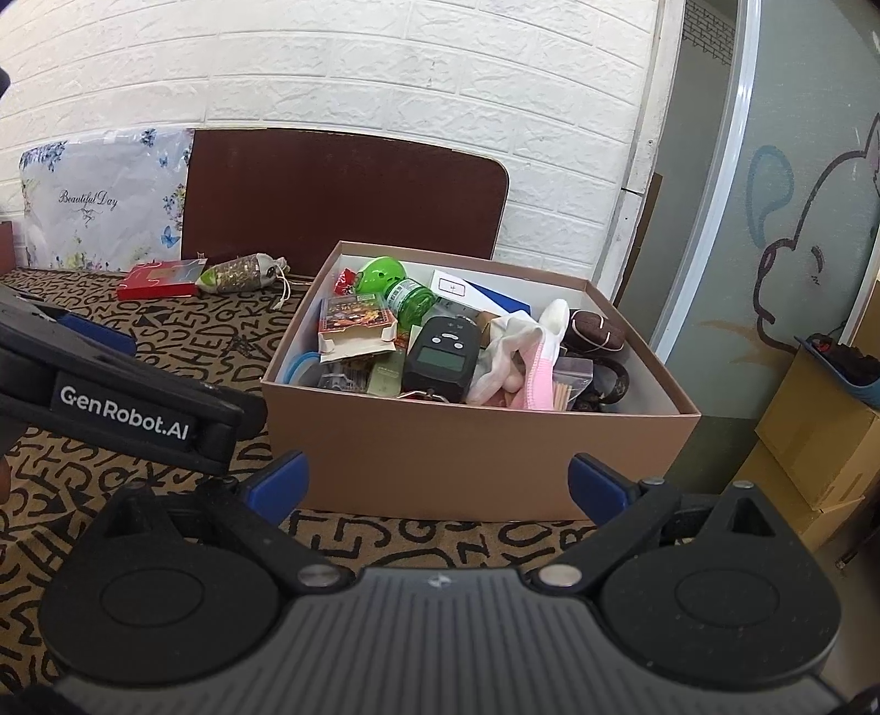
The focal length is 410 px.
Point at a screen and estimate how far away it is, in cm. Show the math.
Pixel: (440, 361)
Edges: (419, 353), (463, 364)
Span in the image = sqrt((463 - 419)^2 + (364 - 353)^2) = 45 px
Real span ≈ 3.2 cm
Distance = focal length * real span / span in the image = 410 * 3.2 / 45 = 29.2 cm
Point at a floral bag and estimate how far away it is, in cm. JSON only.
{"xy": [105, 204], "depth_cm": 50.4}
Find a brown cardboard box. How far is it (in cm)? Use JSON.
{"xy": [473, 457], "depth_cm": 25.2}
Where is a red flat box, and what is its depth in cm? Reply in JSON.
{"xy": [160, 273], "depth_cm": 51.3}
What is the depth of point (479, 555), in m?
0.267
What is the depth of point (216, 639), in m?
0.038
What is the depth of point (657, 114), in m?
0.523
